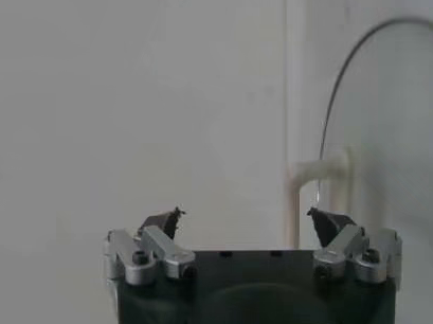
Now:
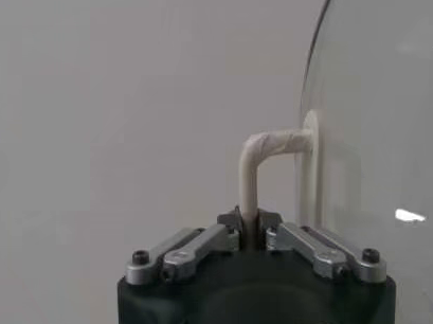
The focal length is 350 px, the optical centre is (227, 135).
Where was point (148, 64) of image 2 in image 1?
out of view
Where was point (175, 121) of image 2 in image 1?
out of view
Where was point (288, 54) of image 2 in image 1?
[63, 61]
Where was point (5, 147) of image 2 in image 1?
out of view
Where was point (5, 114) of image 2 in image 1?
out of view
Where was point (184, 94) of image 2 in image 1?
out of view
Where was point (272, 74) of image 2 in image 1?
[48, 78]
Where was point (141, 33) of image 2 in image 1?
out of view
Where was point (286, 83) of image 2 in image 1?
[61, 85]
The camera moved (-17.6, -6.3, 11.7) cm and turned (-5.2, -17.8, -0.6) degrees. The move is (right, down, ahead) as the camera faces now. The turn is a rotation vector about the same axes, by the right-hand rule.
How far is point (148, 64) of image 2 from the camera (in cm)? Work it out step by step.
In image 1: out of view, so can't triangulate
Depth by eye ≈ 54.9 cm
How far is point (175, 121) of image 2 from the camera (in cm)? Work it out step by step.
In image 1: out of view, so can't triangulate
Depth by eye ≈ 54.6 cm
